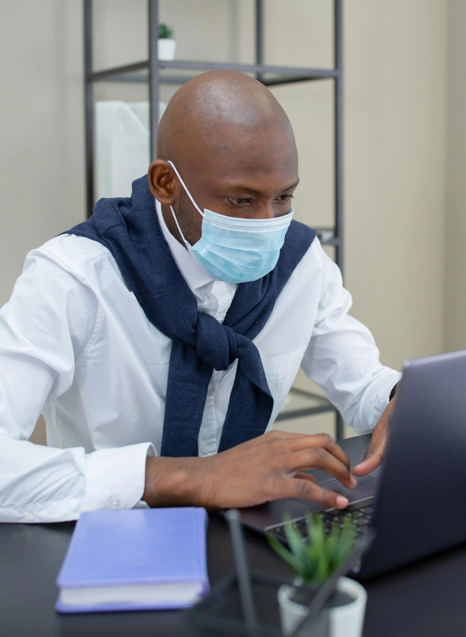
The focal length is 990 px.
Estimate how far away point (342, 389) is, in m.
1.542
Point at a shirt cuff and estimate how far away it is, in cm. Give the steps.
Position in the image: (116, 477)
Opposite edges: (82, 512), (149, 443)
Size in the image = sqrt((149 - 82)^2 + (512 - 443)^2) = 96 px
Actual size: about 10.5 cm
Depth = focal length * actual size / size in the image = 990 * 10.5 / 96 = 108.3 cm
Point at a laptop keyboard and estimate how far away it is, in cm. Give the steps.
Position in the image: (328, 521)
Opposite edges: (266, 530), (370, 515)
Size in the image = sqrt((370 - 266)^2 + (530 - 515)^2) = 105 px
Actual size: about 10.9 cm
Depth = focal length * actual size / size in the image = 990 * 10.9 / 105 = 102.8 cm
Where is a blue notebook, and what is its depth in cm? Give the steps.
Position in the image: (134, 560)
Opposite edges: (56, 578), (204, 545)
Size in the image = sqrt((204 - 56)^2 + (578 - 545)^2) = 152 px
Actual size: about 13.9 cm
Depth = focal length * actual size / size in the image = 990 * 13.9 / 152 = 90.5 cm
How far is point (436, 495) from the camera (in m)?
0.945
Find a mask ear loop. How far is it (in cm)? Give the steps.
Position in the image: (192, 200)
Opposite edges: (172, 161), (188, 250)
Size in the image = sqrt((188 - 172)^2 + (250 - 161)^2) = 90 px
Actual size: about 12.5 cm
Depth = focal length * actual size / size in the image = 990 * 12.5 / 90 = 137.5 cm
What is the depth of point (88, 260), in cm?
134.6
